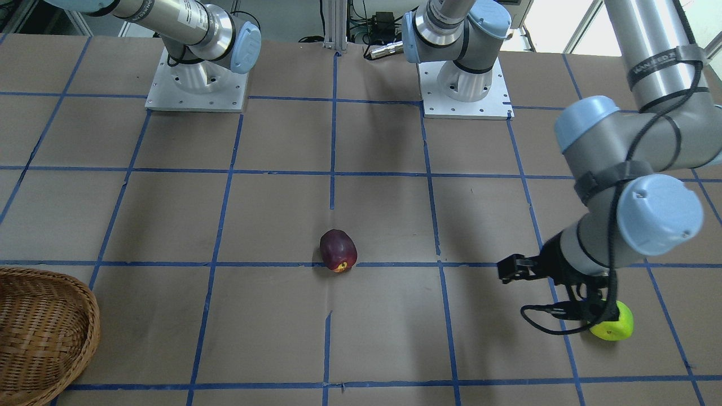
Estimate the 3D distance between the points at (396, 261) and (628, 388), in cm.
50.3
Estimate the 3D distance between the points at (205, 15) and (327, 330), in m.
0.671
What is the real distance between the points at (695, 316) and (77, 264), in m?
1.309
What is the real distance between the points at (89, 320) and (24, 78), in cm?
80.4
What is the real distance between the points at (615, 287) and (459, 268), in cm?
34.7
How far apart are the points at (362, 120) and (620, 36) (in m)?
0.635
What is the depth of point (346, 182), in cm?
95.6
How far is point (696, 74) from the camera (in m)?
0.477
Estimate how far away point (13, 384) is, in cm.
69.4
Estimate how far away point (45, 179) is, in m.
0.927
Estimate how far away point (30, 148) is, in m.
0.960
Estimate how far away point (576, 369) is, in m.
0.769
